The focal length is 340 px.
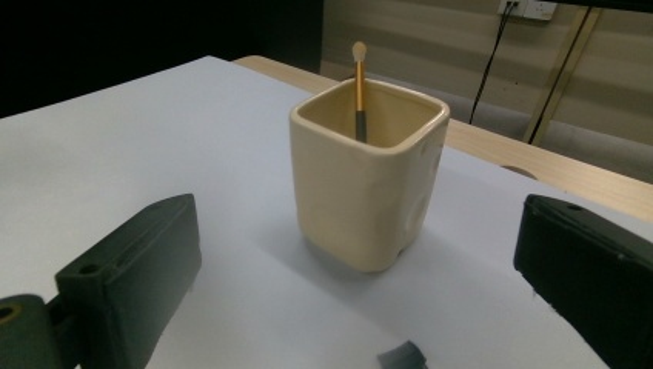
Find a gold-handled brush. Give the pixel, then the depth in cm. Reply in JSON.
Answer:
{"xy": [358, 88], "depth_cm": 24.3}

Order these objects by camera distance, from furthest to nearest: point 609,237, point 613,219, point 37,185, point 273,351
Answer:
point 37,185 → point 613,219 → point 273,351 → point 609,237

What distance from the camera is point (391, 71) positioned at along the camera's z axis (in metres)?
1.57

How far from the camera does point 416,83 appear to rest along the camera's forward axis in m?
1.53

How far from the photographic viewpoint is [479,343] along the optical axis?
205 millimetres

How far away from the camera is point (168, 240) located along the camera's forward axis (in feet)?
0.24

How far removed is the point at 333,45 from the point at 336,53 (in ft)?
0.13

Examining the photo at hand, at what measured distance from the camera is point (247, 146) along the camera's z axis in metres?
0.38

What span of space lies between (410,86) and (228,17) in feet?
2.88

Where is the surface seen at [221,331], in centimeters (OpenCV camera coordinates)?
(-6.7, 9.4, 21.2)

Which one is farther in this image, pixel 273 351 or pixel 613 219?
pixel 613 219

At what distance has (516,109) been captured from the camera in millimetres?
1335

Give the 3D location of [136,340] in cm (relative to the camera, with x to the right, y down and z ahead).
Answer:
(-3.6, 3.0, 6.2)

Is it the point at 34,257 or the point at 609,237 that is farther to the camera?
the point at 34,257

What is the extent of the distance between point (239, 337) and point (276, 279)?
0.155 ft

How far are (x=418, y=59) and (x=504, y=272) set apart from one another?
1390 millimetres

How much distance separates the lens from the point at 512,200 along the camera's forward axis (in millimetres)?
306

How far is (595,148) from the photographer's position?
4.076ft
